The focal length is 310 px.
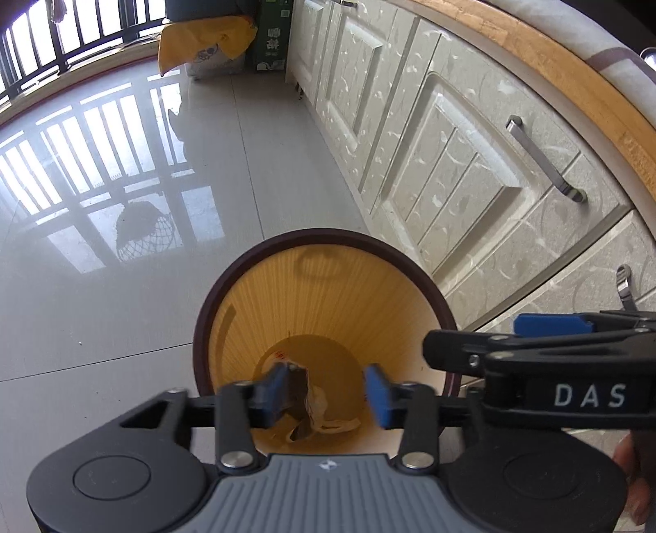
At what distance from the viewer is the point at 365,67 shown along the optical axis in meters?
0.43

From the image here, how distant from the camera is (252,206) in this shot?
0.64 m

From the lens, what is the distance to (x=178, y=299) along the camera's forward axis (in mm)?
522

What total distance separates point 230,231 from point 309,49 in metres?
0.57

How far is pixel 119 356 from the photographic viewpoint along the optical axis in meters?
0.46

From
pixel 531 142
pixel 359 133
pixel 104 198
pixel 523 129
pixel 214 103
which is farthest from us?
pixel 214 103

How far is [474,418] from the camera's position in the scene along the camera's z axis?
0.08 meters

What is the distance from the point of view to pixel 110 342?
0.46 m

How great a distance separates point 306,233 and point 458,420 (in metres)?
0.25

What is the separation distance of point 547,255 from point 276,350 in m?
0.41

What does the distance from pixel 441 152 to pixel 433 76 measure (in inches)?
4.13

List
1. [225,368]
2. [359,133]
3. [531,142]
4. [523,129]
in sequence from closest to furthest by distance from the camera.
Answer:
[531,142] < [523,129] < [225,368] < [359,133]

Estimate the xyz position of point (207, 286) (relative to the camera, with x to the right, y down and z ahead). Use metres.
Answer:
(-0.224, -0.024, 0.542)

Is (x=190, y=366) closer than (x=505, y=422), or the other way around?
(x=505, y=422)

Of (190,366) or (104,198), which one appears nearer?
(190,366)

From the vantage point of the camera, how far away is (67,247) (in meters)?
0.53

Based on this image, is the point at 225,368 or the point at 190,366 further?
the point at 190,366

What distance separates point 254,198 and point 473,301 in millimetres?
511

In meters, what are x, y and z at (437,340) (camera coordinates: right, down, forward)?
(0.046, 0.017, 0.123)

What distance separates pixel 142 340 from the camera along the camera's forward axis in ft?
1.57

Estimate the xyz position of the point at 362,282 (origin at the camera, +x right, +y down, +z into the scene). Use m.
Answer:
(0.041, -0.020, 0.361)

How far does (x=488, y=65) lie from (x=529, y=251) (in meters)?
0.20

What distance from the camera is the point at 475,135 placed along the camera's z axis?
0.27m
